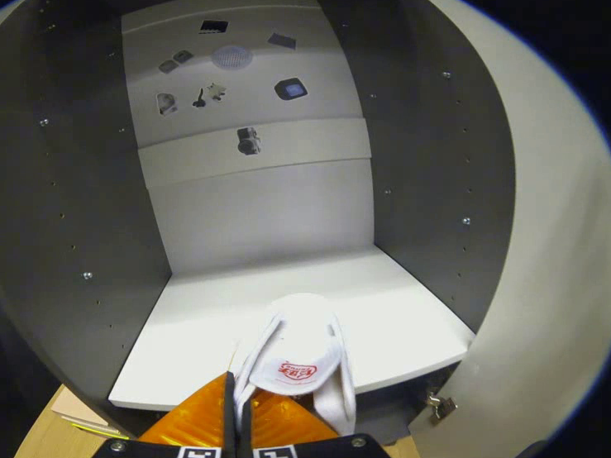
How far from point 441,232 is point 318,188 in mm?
199

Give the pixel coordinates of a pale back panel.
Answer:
(248, 103)

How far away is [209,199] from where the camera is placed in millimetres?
374

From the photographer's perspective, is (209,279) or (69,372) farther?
(209,279)

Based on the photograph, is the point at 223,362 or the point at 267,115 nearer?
the point at 223,362

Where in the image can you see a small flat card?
(78,409)

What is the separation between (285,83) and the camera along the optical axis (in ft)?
1.16

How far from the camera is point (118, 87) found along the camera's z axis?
26.6 centimetres

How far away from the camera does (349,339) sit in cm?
23.1

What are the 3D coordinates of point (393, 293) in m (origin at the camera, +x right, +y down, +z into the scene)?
(0.107, 0.081, 0.300)

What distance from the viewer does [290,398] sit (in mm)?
102

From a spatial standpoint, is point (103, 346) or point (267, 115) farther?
point (267, 115)

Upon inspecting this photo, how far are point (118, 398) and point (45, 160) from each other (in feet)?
0.79

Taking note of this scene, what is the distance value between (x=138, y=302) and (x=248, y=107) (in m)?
0.34

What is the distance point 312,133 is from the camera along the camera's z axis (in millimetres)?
377

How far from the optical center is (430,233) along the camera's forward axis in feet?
0.94

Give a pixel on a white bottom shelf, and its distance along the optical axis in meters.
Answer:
[215, 318], 0.272 meters

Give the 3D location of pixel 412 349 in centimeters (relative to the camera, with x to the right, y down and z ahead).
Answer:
(10.4, 11.6, 20.8)

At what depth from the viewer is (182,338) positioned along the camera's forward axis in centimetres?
23.4

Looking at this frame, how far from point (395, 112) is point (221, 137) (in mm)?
237

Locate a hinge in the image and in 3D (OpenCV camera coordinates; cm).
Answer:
(441,406), at (16.6, 20.2, 20.4)
